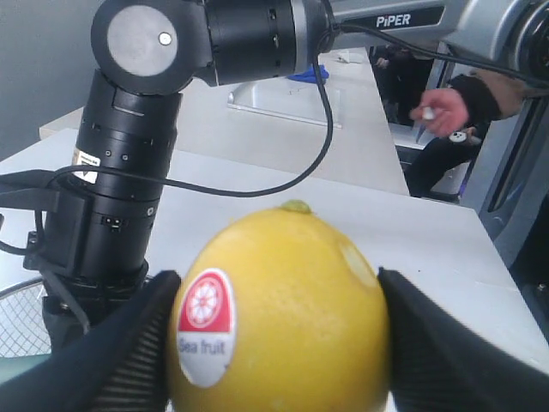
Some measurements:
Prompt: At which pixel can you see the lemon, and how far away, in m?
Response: (x=283, y=309), 0.083 m

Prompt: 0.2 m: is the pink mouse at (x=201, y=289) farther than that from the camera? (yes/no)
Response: Pink mouse not visible

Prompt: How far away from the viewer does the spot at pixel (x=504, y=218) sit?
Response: 1.253 m

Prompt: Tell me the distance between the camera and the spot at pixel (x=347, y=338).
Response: 0.085 m

